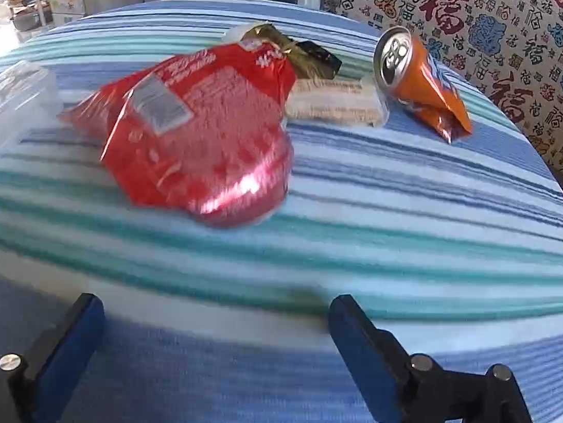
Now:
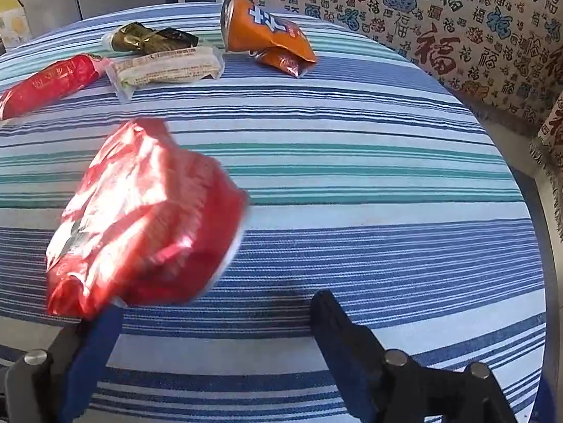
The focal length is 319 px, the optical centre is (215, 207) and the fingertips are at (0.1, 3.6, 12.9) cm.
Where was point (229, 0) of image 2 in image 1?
[402, 38]
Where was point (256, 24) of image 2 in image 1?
[432, 78]
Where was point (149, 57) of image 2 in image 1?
[312, 84]
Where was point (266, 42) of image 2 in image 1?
[438, 101]
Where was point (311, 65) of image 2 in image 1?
[466, 134]
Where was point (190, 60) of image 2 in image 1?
[357, 100]
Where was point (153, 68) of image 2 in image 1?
[317, 101]
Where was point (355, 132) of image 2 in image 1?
[504, 229]
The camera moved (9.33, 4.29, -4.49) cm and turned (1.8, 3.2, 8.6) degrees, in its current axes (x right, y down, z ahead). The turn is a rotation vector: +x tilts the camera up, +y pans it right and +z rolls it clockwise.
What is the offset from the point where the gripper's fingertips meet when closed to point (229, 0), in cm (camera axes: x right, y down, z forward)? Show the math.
In image 1: (402, 38)
Lens distortion: too large to triangulate
Estimated depth: about 23.2 cm
Right of the camera: about 1.2 cm
Down from the camera: about -17.8 cm
Offset = (right, down, depth) - fingertips = (1.2, -17.8, 23.2) - (0.1, 3.6, 12.9) = (1.1, -21.4, 10.3) cm
Would closing now pinch that exact spot? no
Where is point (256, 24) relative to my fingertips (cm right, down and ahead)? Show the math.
In image 1: (432, 78)
Lens distortion: too large to triangulate
Estimated depth: about 22.7 cm
Right of the camera: about 3.3 cm
Down from the camera: about -14.9 cm
Offset = (right, down, depth) - fingertips = (3.3, -14.9, 22.7) - (0.1, 3.6, 12.9) = (3.2, -18.5, 9.8) cm
Would closing now pinch that exact spot? no
